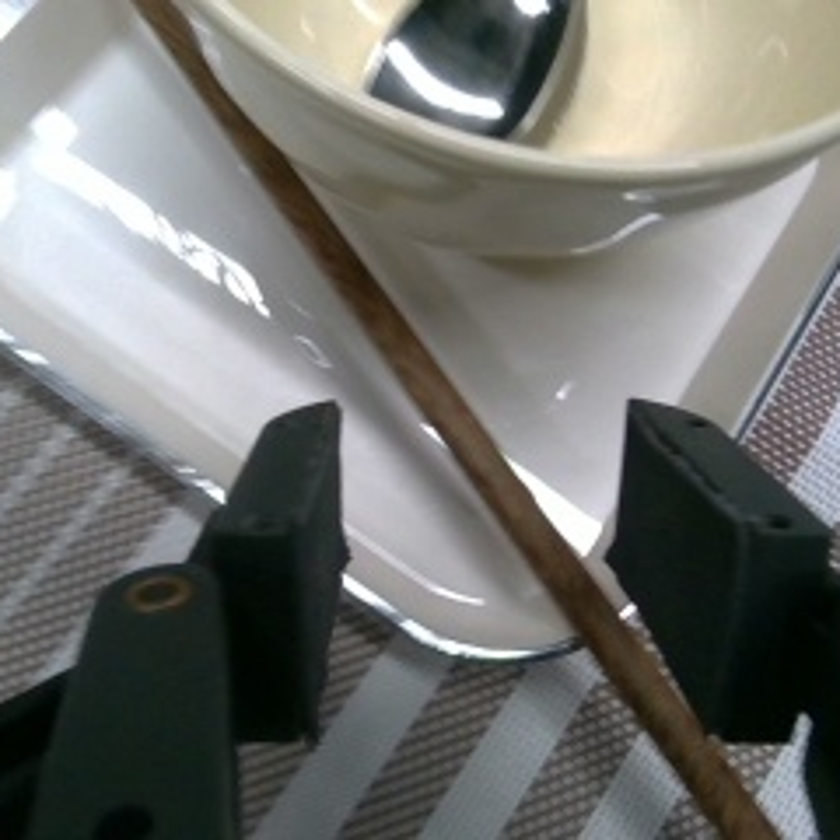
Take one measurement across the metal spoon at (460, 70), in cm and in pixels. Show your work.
True span ≈ 3.3 cm
Endpoints: (376, 70), (572, 70)
Span in pixels = 572 − 376 = 196 px
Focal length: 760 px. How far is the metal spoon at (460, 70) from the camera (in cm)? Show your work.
Distance from the camera = focal length × true span ÷ span in pixels = 760 × 3.3 ÷ 196 = 12.8 cm
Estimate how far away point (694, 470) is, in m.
0.084
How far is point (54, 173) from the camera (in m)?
0.149
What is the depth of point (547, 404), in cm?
14.5
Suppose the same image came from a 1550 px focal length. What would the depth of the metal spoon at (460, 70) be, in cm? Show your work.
Distance from the camera = focal length × true span ÷ span in pixels = 1550 × 3.3 ÷ 196 = 26.1 cm
